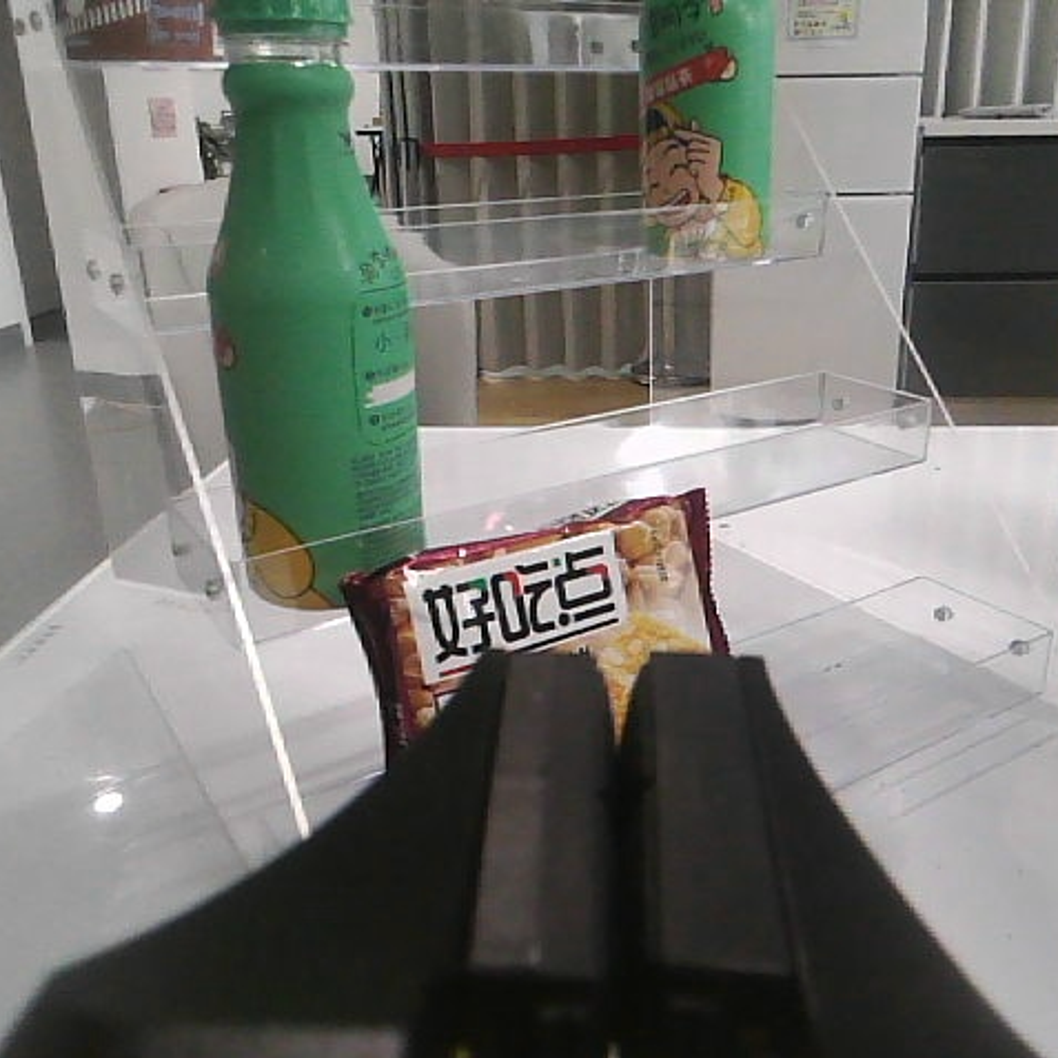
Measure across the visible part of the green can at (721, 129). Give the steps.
Physical span ≈ 6.2 cm
Opposite edges: (644, 129), (772, 129)
Apparent span = 772 − 644 = 128 px
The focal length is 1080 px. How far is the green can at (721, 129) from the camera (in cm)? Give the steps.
Depth = focal length × physical span ÷ apparent span = 1080 × 6.2 ÷ 128 = 52.3 cm
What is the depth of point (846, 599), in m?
0.616
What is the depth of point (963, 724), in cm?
49.6
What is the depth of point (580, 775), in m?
0.091
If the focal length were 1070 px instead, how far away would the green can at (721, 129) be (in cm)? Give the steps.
Depth = focal length × physical span ÷ apparent span = 1070 × 6.2 ÷ 128 = 51.8 cm
